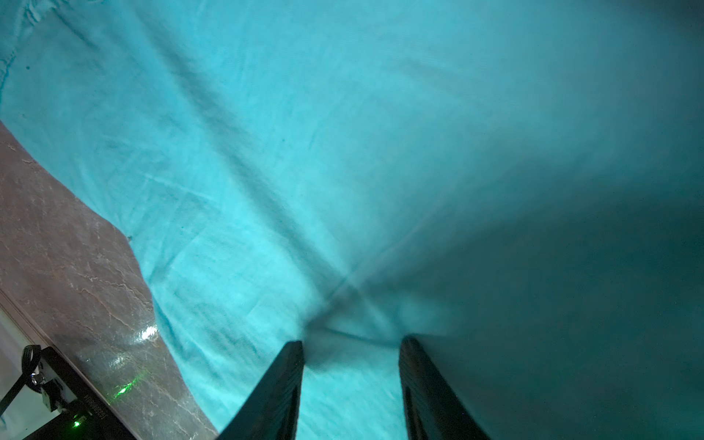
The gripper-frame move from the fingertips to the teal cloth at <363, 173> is 0cm right, 6cm up and 2cm forward.
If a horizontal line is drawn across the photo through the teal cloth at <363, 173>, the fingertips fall below it.
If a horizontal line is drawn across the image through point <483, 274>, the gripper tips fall below it.
